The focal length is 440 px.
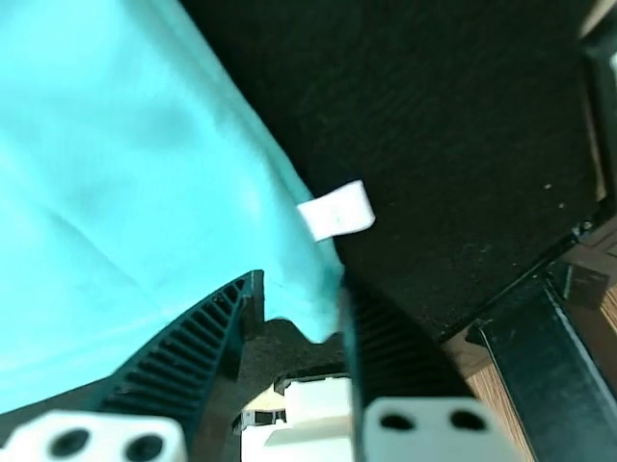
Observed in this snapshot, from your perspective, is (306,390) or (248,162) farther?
(306,390)

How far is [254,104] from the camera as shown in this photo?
0.339 ft

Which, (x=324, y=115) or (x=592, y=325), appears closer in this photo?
(x=324, y=115)

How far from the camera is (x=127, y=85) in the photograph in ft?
0.297

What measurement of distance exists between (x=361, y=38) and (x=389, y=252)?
6.6cm

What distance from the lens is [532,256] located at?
5.65 inches

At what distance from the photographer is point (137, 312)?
0.466 ft

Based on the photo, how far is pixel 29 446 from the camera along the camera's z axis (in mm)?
69

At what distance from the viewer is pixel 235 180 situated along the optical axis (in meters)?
0.110

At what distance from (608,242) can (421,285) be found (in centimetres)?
6.0

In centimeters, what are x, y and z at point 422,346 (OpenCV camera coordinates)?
(2.7, 2.7, 9.6)

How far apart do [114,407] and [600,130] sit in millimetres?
128

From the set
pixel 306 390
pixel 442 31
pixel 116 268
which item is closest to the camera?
pixel 442 31

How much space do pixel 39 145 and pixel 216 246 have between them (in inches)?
1.99

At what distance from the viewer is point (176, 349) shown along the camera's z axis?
0.317 ft

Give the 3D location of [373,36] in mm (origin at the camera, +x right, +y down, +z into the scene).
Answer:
(16, -40, 93)

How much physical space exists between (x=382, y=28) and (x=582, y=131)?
0.060m

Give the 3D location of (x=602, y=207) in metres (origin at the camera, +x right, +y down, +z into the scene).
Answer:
(0.092, -0.005, 0.133)

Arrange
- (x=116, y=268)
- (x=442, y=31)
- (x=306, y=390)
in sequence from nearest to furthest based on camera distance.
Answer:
(x=442, y=31), (x=116, y=268), (x=306, y=390)

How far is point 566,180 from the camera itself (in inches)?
4.81

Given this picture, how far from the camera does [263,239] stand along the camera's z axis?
122mm

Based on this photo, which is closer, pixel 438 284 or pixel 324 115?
pixel 324 115

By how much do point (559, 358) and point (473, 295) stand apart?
3.2 centimetres
